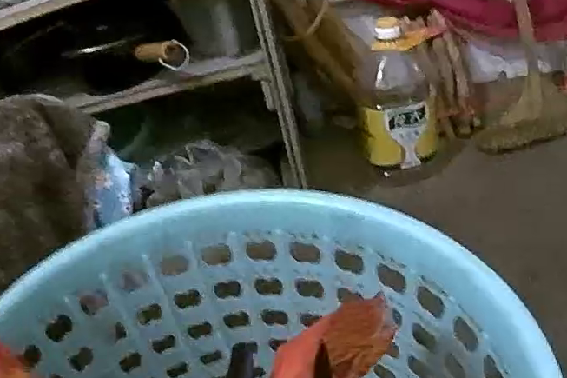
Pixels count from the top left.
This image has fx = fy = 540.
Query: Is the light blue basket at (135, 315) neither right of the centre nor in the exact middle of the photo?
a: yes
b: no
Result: a
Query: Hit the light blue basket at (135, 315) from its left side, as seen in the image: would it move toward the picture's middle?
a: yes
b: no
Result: a
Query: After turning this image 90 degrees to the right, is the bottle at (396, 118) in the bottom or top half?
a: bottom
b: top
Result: a
